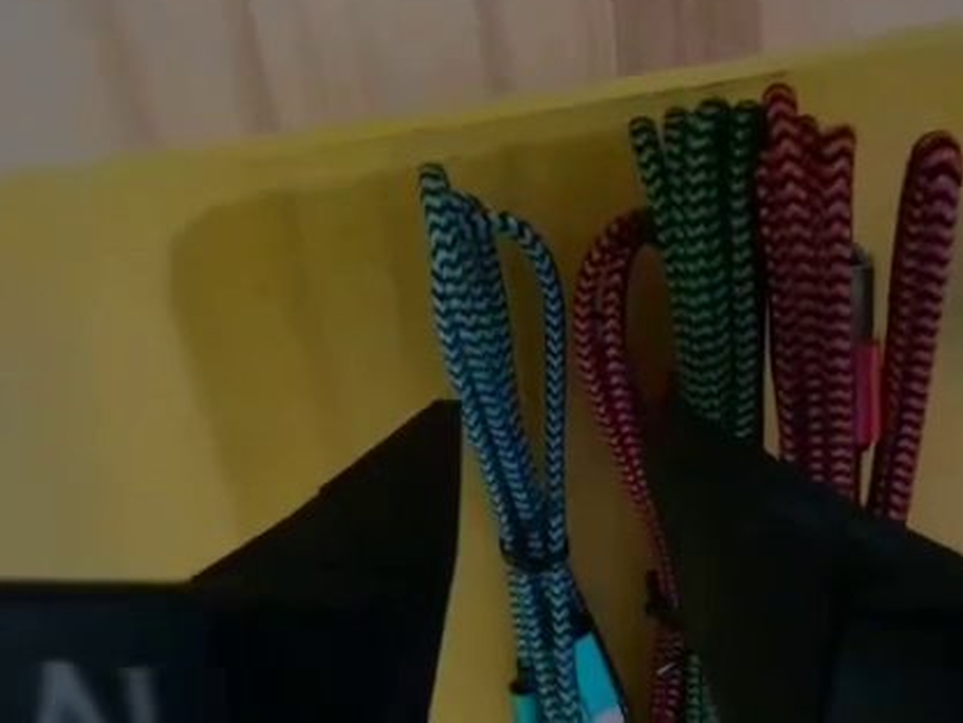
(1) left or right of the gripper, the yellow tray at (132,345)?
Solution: left
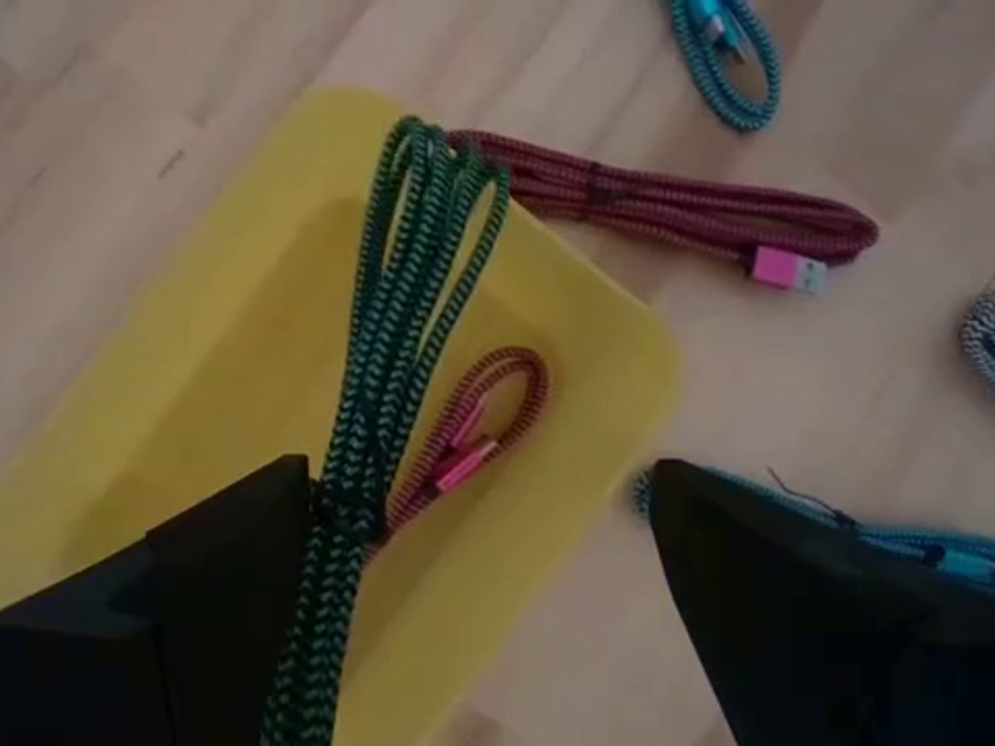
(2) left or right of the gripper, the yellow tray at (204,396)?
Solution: left
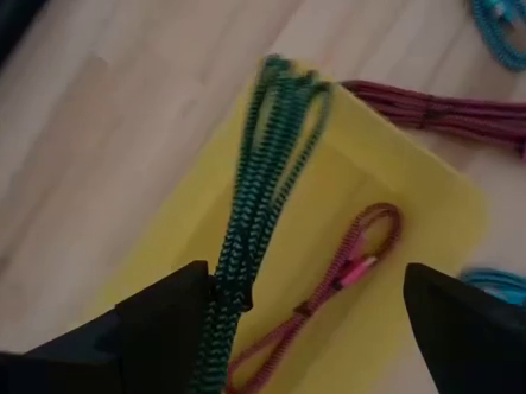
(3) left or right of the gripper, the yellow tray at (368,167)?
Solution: right
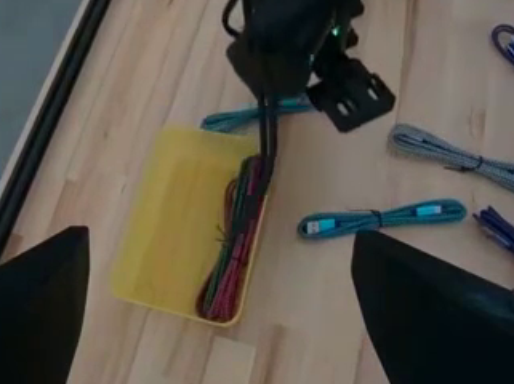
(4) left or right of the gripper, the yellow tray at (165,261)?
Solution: left
